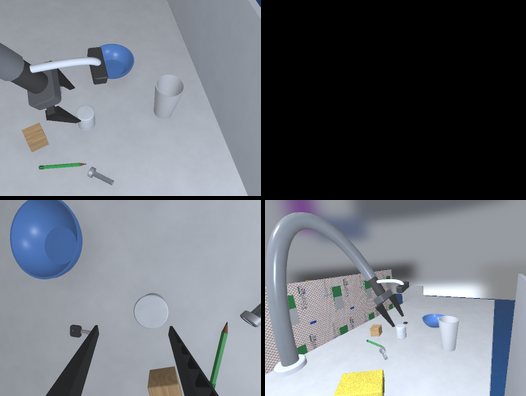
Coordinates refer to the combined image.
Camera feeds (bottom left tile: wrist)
Estimate the real-world distance between the bowl near (46, 237) and the point at (88, 267). In centimeters, please. -> roughly 9.4 cm
If you stretched a string from the key near (77, 331) straight to the block near (165, 391), how long would it be, in centimeters? -> About 16.9 cm apart.
Report the depth value at the cylinder near (151, 311). In centimeters, please. -> About 15.9 cm from the camera.
Could you work out the distance between the cylinder near (151, 311) and the pencil near (219, 356), in centimeters? -> That's roughly 12.6 cm.
Going by depth from the camera, is the pencil near (219, 356) the nearer one relative to the key near (77, 331)? Return a boolean. -> true
What's the additional depth of the bowl near (46, 237) compared with the block near (165, 391), in centimeters? -> My estimate is 6.5 cm.
